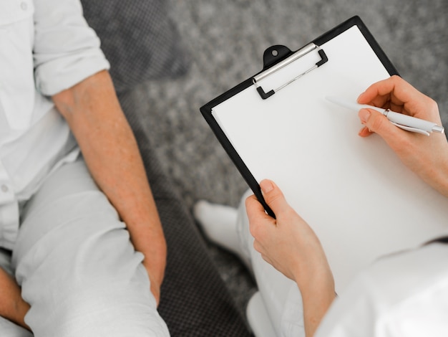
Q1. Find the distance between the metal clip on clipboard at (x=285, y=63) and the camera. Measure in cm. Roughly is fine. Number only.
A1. 90

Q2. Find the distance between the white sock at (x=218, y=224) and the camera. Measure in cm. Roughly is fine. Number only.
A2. 143

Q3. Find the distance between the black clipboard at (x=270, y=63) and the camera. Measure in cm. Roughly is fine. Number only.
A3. 91

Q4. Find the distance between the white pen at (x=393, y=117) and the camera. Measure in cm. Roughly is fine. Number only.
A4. 87

